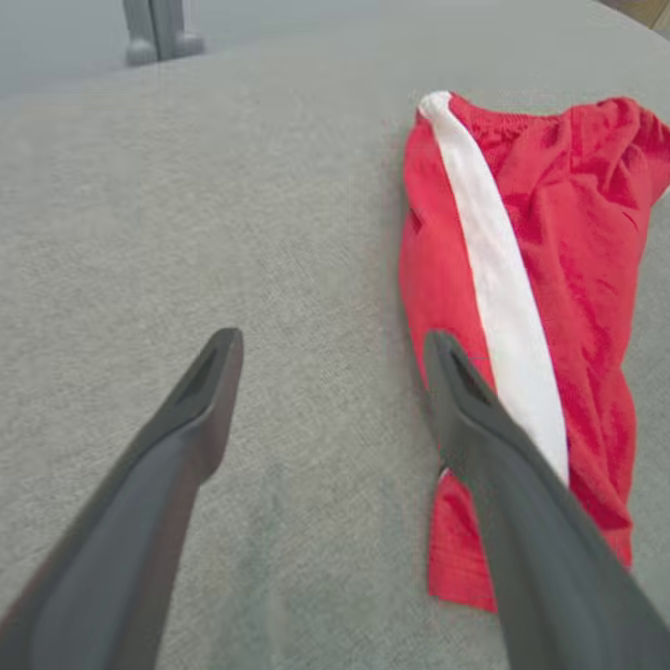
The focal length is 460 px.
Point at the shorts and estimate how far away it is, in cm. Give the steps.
Pixel: (561, 234)
Opposite edges: (403, 300), (630, 332)
Size in the image = sqrt((630 - 403)^2 + (332 - 300)^2) = 229 px
Actual size ≈ 11.2 cm
Distance from the camera = focal length * actual size / size in the image = 460 * 11.2 / 229 = 22.5 cm
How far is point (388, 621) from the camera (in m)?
0.179
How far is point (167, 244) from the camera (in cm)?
24.7
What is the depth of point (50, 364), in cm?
20.4
